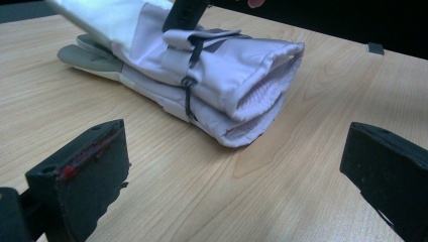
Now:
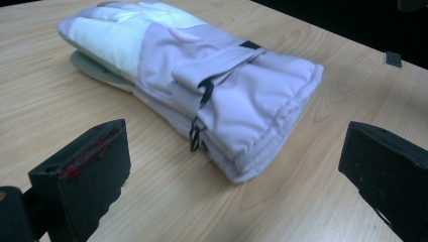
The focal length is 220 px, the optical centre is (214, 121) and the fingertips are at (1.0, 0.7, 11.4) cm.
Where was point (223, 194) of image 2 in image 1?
[214, 163]
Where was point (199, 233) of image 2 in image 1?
[189, 201]
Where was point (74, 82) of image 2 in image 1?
[61, 78]
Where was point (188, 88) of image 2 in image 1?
[178, 49]
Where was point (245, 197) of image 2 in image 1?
[238, 166]
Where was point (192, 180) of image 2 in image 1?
[181, 154]
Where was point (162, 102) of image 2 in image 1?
[150, 75]
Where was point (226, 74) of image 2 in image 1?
[214, 40]
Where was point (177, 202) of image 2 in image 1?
[164, 173]
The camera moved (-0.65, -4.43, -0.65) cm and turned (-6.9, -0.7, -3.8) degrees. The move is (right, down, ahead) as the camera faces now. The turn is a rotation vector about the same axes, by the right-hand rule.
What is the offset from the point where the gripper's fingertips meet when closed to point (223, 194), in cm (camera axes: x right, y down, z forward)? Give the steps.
Match in image 1: (214, 163)
Lens distortion: small
Without the rotation = (214, 163) rotated by (6.9, 0.7, 3.8) degrees = (215, 136)
Disparity in y = 136 - 194 = -58 px
Pixels from centre = 136 - 121 = 15 px
Depth = (focal length * move down - pixels from centre * move ahead) / disparity = (220 * (-4.43) - 15 * (-0.65)) / (-58) = (-974.6 - (-9.75)) / (-58) = -964.85 / (-58) = 16.6 cm
Right of the camera = (x - centre x) * depth / focal length = (223 - 214) * 16.6 / 220 = 0.7 cm
Down from the camera = (y - centre y) * depth / focal length = (194 - 121) * 16.6 / 220 = 5.5 cm
From the fingertips = (right, down, depth) - fingertips = (0.7, 5.5, 16.6) - (1.0, 0.7, 11.4) = (-0.3, 4.8, 5.2) cm
Would closing now pinch that exact spot? no
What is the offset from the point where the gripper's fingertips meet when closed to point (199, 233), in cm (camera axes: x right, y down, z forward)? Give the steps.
Match in image 1: (189, 201)
Lens distortion: small
Without the rotation = (189, 201) rotated by (6.9, 0.7, 3.8) degrees = (188, 170)
Disparity in y = 170 - 233 = -63 px
Pixels from centre = 170 - 121 = 49 px
Depth = (focal length * move down - pixels from centre * move ahead) / disparity = (220 * (-4.43) - 49 * (-0.65)) / (-63) = (-974.6 - (-31.85)) / (-63) = -942.75 / (-63) = 15.0 cm
Right of the camera = (x - centre x) * depth / focal length = (199 - 214) * 15.0 / 220 = -1.0 cm
Down from the camera = (y - centre y) * depth / focal length = (233 - 121) * 15.0 / 220 = 7.6 cm
From the fingertips = (right, down, depth) - fingertips = (-1.0, 7.6, 15.0) - (1.0, 0.7, 11.4) = (-2.0, 6.9, 3.6) cm
Would closing now pinch that exact spot? no
